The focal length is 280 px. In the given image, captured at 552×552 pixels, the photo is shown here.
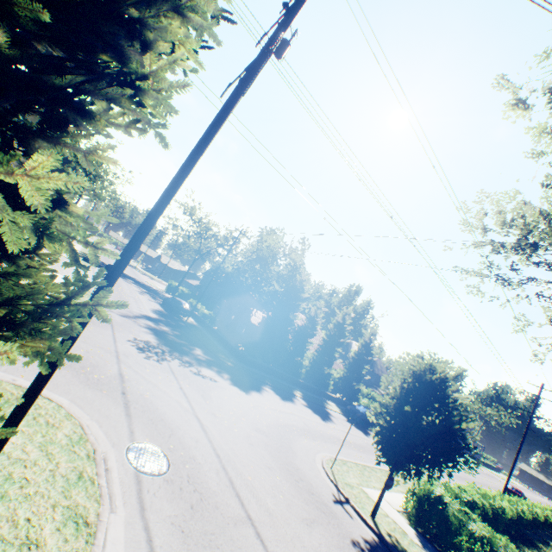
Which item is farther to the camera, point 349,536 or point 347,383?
point 347,383

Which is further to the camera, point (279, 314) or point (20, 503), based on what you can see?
point (279, 314)

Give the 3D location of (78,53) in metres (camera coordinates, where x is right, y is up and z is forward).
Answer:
(-2.17, 2.44, 3.02)

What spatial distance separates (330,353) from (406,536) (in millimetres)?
22278

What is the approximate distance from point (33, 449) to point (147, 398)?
448cm

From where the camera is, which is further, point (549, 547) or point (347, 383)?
point (347, 383)

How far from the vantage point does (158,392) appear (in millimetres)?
10344

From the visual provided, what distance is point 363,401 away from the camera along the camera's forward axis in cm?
3694

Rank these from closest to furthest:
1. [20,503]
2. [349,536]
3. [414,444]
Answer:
[20,503] → [349,536] → [414,444]

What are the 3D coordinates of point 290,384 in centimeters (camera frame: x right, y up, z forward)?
(143, -1091, 2783)

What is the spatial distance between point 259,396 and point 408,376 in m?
9.67

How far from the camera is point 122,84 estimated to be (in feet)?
8.38

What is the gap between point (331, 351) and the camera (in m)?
32.4

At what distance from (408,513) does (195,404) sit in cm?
1054

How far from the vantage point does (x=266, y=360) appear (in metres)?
26.1

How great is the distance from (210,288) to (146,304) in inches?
1295

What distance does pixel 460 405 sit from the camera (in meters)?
9.89

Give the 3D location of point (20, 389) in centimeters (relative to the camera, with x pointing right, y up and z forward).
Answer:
(-594, -263, 641)

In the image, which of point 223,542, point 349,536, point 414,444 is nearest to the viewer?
point 223,542

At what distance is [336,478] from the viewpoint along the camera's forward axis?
11.6 meters

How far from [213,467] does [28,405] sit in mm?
5099

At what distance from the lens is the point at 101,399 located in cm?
791

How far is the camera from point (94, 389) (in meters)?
8.22
